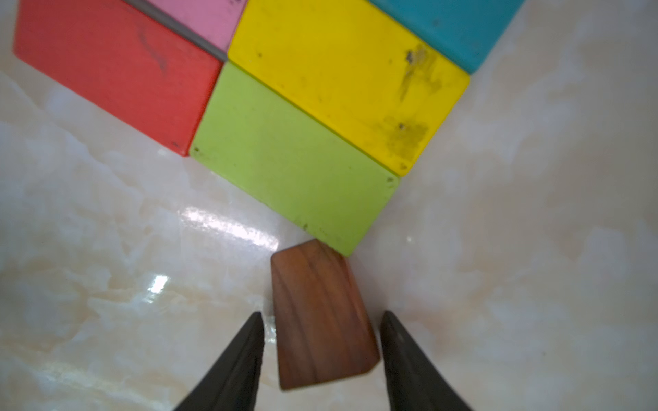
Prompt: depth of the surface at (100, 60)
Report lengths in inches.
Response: 2.7 inches

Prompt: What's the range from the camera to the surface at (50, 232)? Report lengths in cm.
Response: 10.2 centimeters

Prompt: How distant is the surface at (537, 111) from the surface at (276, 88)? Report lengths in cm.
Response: 8.4 centimeters

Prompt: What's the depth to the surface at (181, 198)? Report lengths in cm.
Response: 9.3 centimeters

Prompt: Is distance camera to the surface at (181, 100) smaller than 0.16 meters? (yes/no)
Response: Yes

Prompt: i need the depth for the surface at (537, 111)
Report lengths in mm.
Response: 75 millimeters

